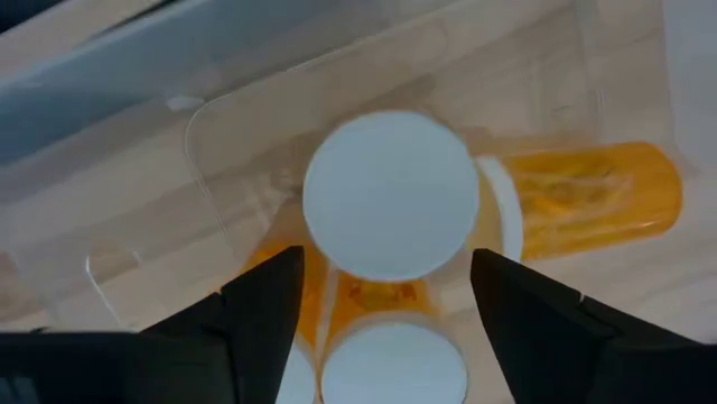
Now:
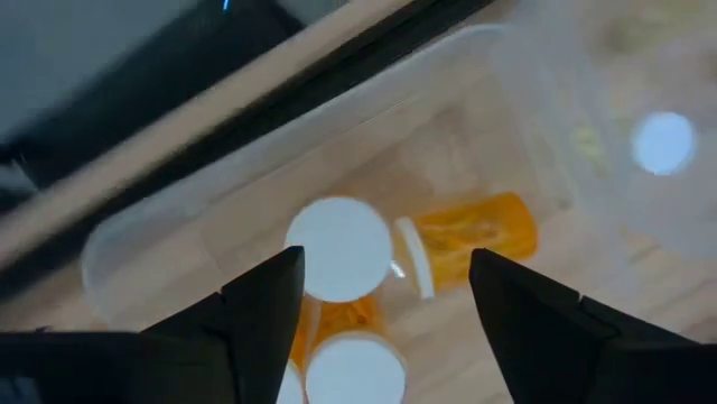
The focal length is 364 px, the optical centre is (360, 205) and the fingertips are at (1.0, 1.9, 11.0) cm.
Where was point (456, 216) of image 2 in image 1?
[551, 164]
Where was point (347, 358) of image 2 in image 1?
[382, 346]
